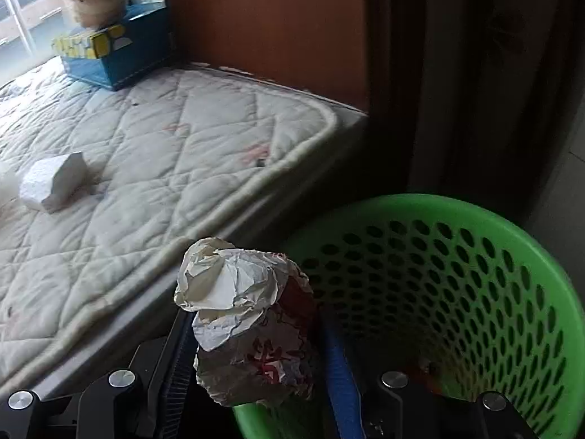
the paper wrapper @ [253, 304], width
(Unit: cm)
3.8 centimetres
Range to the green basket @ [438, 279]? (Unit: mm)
322 millimetres
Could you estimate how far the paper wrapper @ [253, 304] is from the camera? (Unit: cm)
9.7 centimetres
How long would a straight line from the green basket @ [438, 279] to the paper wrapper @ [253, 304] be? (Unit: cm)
29.6 centimetres
